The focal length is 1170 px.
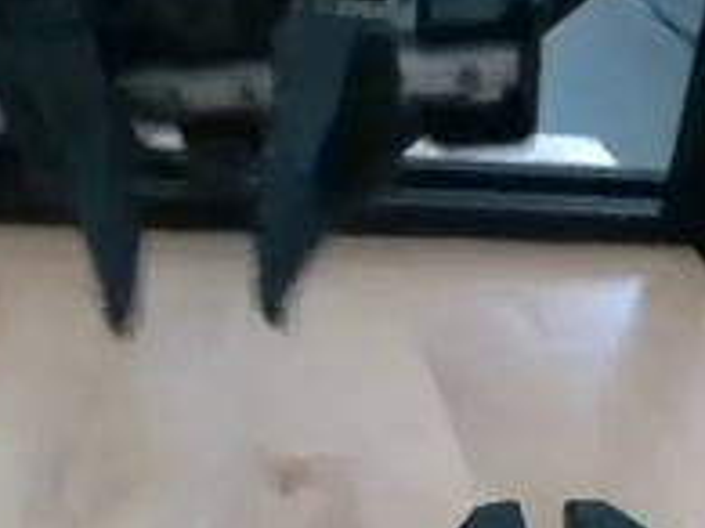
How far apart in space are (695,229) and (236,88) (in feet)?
1.334

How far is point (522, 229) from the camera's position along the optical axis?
0.643 meters

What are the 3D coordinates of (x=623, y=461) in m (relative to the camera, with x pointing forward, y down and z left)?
(0.460, 0.079, -0.109)

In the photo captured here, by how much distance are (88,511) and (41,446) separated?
42 mm

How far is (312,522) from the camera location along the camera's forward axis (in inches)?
16.06

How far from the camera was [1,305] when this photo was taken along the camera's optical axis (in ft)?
1.730

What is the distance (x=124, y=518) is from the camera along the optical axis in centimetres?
40.1

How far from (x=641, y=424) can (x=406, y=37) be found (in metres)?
0.239

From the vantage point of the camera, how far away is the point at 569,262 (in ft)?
2.054

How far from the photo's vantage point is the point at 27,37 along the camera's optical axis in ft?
0.970

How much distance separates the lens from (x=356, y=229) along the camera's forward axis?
624 mm

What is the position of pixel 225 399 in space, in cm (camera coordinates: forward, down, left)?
(47.3, 5.5, 5.0)

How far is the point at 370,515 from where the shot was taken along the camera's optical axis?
41.5cm

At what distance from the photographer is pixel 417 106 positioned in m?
0.325

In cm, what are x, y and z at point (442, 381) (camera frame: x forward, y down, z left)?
(50.4, 5.1, -4.0)
